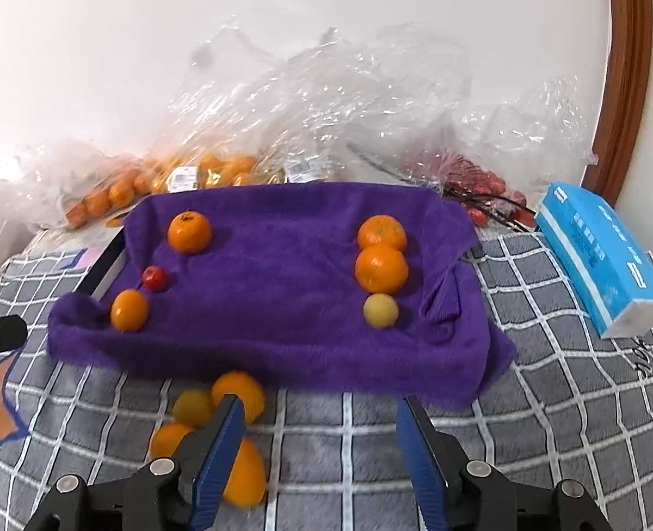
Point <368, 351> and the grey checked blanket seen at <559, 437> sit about 141 millimeters from each other.
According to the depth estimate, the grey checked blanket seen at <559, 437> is 154 millimeters from the camera.
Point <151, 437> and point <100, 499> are 150 millimeters apart.
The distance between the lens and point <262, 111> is 385 millimeters.
